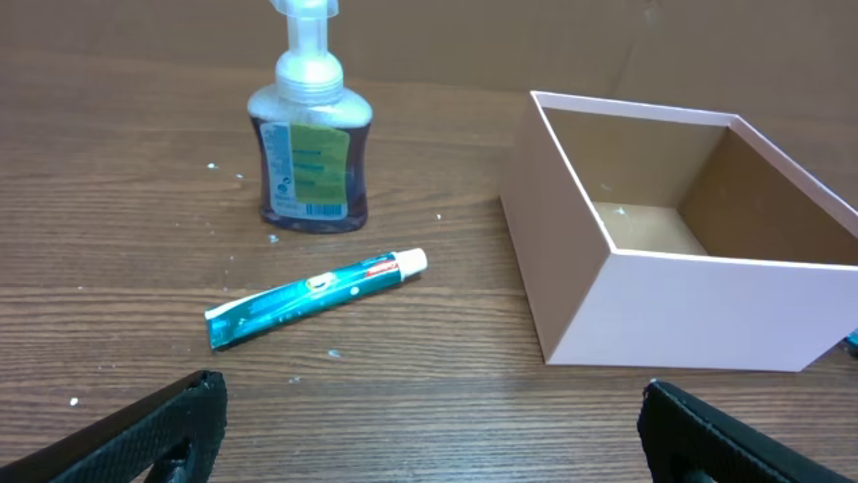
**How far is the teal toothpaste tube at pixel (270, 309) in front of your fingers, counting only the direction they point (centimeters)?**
15.2 centimetres

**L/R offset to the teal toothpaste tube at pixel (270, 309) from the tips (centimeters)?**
9.9 centimetres to the left

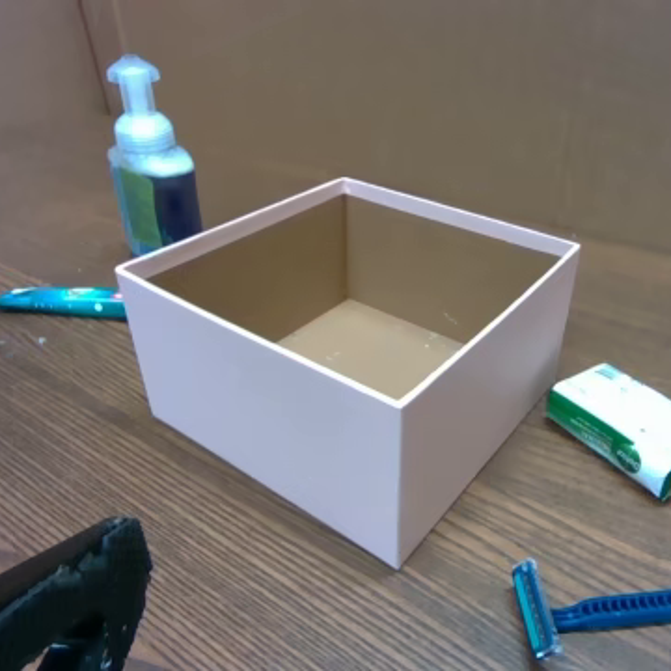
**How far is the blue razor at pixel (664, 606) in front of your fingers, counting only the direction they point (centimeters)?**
12.3 centimetres

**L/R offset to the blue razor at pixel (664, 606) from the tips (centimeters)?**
10.6 centimetres to the right

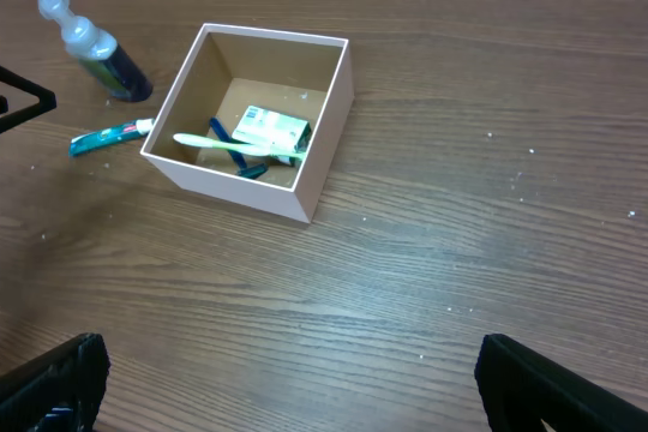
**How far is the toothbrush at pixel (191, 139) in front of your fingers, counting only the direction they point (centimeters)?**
39.5 centimetres

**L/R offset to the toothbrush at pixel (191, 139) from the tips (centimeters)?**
11.8 centimetres to the left

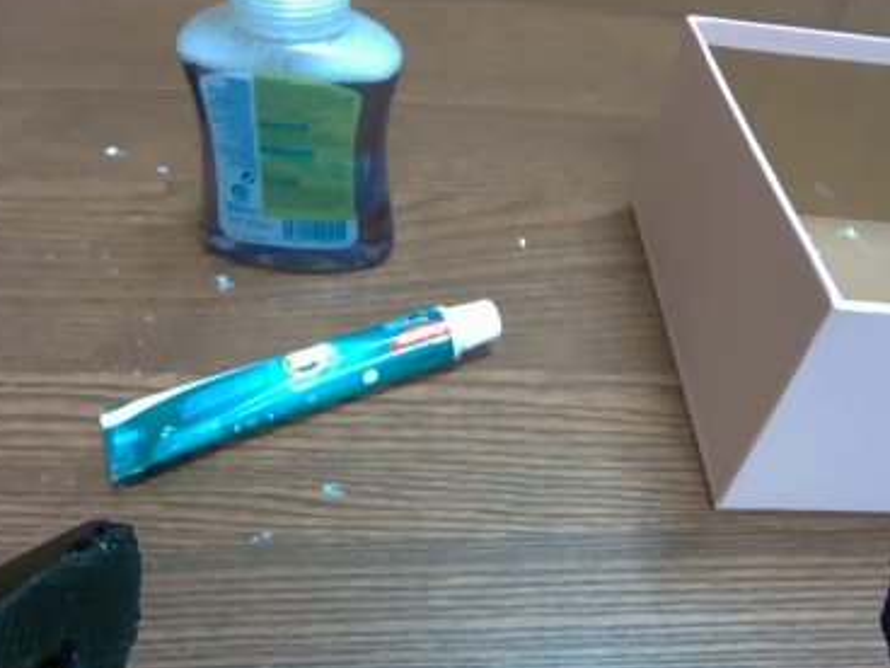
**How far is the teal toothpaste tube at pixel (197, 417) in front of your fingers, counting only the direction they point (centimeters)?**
14.9 centimetres

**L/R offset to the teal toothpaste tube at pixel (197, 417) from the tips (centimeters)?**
10.5 centimetres to the left

